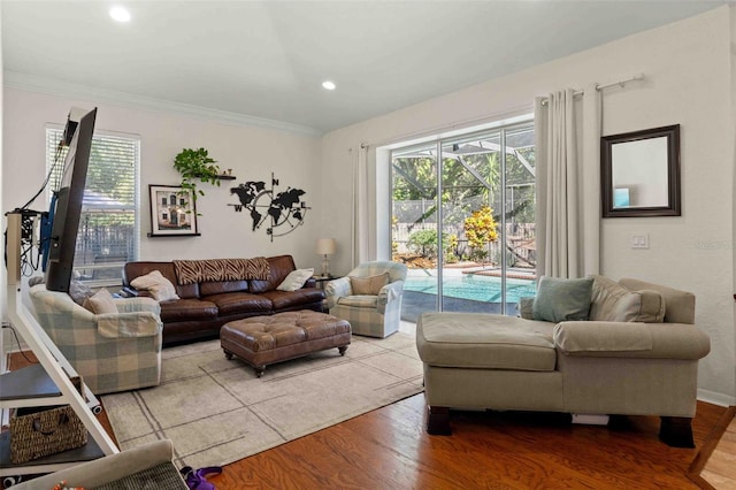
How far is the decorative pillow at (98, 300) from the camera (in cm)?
313.7
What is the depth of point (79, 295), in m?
3.41
